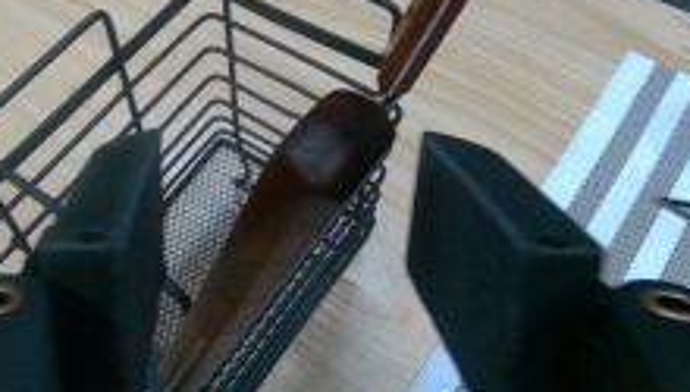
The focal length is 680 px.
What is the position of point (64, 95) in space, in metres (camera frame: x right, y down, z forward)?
(-0.152, -0.054, 0.348)

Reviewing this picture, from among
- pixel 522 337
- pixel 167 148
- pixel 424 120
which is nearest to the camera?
pixel 522 337

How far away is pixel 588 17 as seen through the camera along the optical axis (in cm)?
41.0

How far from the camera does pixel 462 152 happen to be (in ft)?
0.330

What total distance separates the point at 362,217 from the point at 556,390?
20.3cm

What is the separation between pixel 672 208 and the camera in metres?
0.347

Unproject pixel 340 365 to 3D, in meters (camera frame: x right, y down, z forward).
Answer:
(-0.003, 0.070, 0.292)

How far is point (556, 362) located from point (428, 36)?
0.368ft

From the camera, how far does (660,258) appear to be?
0.332 metres

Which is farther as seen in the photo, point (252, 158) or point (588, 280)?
point (252, 158)

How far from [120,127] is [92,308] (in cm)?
28.5

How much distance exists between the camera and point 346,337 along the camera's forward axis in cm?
29.8

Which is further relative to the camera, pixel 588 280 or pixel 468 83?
pixel 468 83

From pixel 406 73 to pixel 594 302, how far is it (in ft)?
0.391

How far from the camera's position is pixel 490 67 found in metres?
0.385

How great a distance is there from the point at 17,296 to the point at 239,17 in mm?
346

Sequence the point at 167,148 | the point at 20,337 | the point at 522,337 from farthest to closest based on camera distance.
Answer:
the point at 167,148 → the point at 522,337 → the point at 20,337

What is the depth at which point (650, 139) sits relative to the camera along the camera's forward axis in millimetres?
367

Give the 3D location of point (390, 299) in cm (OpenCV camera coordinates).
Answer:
(1.8, 4.5, 30.9)

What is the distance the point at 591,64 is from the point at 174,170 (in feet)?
0.757

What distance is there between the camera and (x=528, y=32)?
400 mm

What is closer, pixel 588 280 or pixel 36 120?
pixel 588 280

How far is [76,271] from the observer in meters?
0.071
